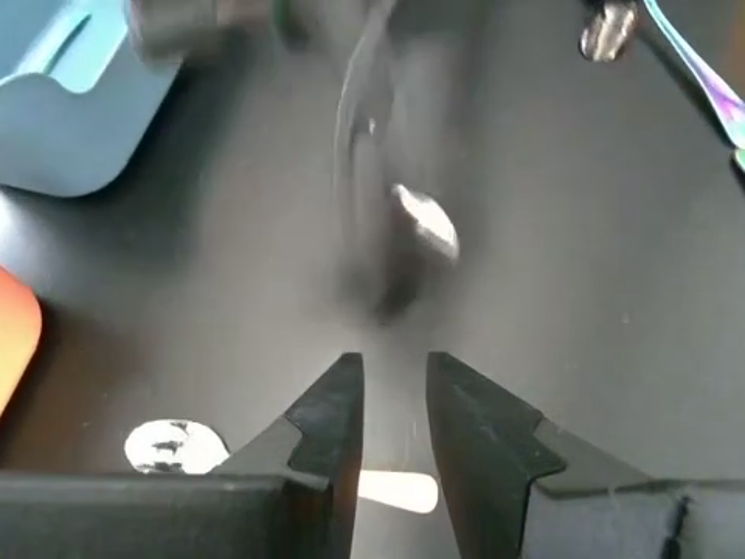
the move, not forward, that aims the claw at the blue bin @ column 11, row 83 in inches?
left by 7.6 and up by 2.6
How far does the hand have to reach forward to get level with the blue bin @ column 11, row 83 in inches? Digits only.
7.7
